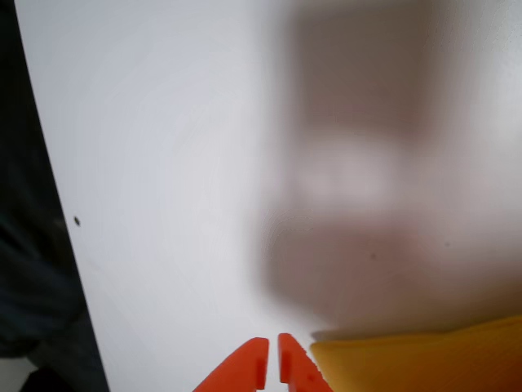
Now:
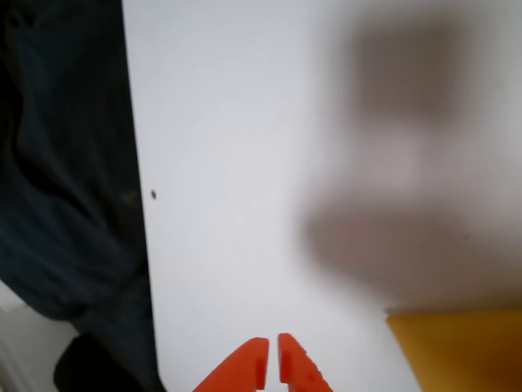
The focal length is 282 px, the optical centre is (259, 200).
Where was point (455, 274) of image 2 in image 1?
[382, 294]
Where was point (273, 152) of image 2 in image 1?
[188, 171]
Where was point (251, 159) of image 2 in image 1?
[167, 180]
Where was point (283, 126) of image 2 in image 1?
[193, 143]
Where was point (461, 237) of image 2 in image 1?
[381, 255]
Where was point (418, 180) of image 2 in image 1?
[332, 196]
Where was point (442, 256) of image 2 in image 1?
[366, 276]
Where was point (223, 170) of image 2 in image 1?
[142, 192]
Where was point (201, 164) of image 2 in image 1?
[118, 187]
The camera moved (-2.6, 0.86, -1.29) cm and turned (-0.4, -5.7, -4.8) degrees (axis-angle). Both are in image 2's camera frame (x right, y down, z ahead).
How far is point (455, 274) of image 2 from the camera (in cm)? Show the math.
Match in image 1: (382, 294)
Lens distortion: small
With the camera's turn undone = (382, 294) rotated by (0.4, 5.7, 4.8) degrees = (408, 308)
Parallax in x = 408 - 455 = -47 px
Pixels from centre = 408 - 259 = 149 px
Depth = (focal length * move right - pixels from centre * move ahead) / parallax = (282 * (-2.6) - 149 * (-1.29)) / (-47) = (-733.2 - (-192.21)) / (-47) = -540.99 / (-47) = 11.5 cm
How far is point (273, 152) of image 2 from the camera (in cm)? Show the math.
Match in image 1: (188, 171)
Lens distortion: small
With the camera's turn undone = (188, 171) rotated by (0.4, 5.7, 4.8) degrees = (220, 165)
Parallax in x = 220 - 273 = -53 px
Pixels from centre = 220 - 259 = -39 px
Depth = (focal length * move right - pixels from centre * move ahead) / parallax = (282 * (-2.6) - (-39) * (-1.29)) / (-53) = (-733.2 - 50.31) / (-53) = -783.51 / (-53) = 14.8 cm
